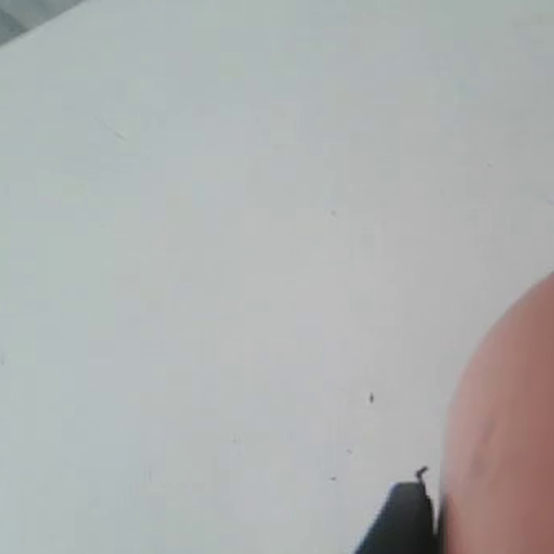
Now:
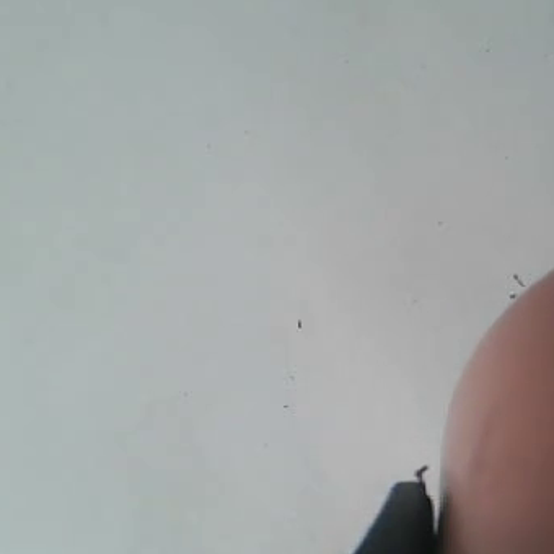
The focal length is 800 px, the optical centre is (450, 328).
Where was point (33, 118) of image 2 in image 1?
[165, 151]
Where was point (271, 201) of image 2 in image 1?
[374, 277]
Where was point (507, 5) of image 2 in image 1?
out of view
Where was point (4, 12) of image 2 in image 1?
[169, 55]
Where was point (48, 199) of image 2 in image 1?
[154, 227]
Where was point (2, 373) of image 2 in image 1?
[50, 381]
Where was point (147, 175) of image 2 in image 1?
[258, 226]
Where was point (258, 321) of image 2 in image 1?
[327, 390]
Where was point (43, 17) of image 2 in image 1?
[205, 67]
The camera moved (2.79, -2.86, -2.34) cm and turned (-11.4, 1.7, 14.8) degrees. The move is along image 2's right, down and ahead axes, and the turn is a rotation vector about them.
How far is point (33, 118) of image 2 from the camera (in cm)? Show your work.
Match in image 1: (165, 151)
Lens distortion: small
With the camera's turn undone = (165, 151) rotated by (11.4, -1.7, -14.8) degrees = (61, 63)
Parallax in y = 63 - 118 = -55 px
Pixels from centre = 63 - 328 = -265 px
Depth = (focal length · move down - pixels from centre · move ahead) / parallax = (800 · (-2.86) - (-265) · (-2.34)) / (-55) = (-2288 - 620.1) / (-55) = -2908.1 / (-55) = 52.9 cm
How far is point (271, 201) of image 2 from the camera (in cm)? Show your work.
Match in image 1: (374, 277)
Lens distortion: small
With the camera's turn undone = (374, 277) rotated by (11.4, -1.7, -14.8) degrees = (316, 140)
Parallax in y = 140 - 201 = -61 px
Pixels from centre = 140 - 328 = -188 px
Depth = (focal length · move down - pixels from centre · move ahead) / parallax = (800 · (-2.86) - (-188) · (-2.34)) / (-61) = (-2288 - 439.92) / (-61) = -2727.92 / (-61) = 44.7 cm
